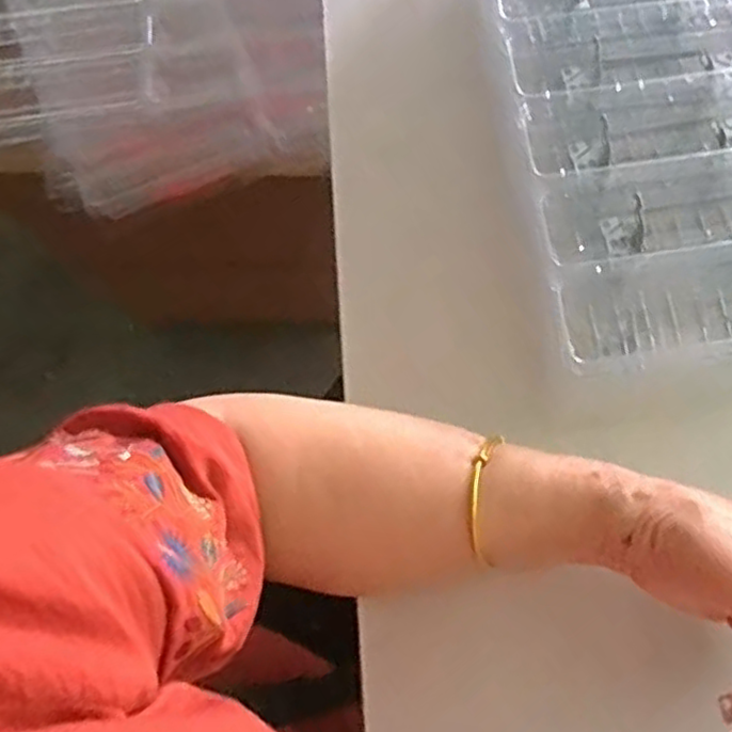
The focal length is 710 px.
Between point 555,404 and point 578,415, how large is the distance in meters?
0.01

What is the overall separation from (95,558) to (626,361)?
0.27m

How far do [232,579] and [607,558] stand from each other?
0.579 feet

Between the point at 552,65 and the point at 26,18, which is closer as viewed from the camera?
the point at 552,65

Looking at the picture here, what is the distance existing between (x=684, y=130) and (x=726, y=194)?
1.84 inches

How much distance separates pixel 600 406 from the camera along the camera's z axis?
391 millimetres

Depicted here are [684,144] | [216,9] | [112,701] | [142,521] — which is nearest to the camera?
[112,701]

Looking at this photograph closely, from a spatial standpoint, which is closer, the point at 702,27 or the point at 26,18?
the point at 702,27

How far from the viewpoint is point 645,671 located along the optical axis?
37.4cm

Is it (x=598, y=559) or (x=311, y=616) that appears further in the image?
(x=311, y=616)

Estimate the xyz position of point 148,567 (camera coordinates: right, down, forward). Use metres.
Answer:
(-0.074, 0.073, 0.289)

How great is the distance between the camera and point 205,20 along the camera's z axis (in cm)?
66.9

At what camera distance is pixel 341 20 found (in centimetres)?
52.4

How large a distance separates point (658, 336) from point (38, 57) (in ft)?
1.97

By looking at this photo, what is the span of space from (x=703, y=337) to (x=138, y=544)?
0.29 m

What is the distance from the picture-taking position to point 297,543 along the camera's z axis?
392 mm

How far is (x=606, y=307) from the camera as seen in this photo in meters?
0.37

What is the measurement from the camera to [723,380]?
370 mm

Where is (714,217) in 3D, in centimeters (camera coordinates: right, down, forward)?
(19.9, -8.5, 37.0)

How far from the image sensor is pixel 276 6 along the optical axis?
65.9 cm

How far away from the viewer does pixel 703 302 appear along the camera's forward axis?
35.6 cm

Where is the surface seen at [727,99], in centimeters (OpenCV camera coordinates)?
(21.4, -15.8, 38.1)

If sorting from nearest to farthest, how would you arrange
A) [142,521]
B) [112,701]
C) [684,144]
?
1. [112,701]
2. [142,521]
3. [684,144]
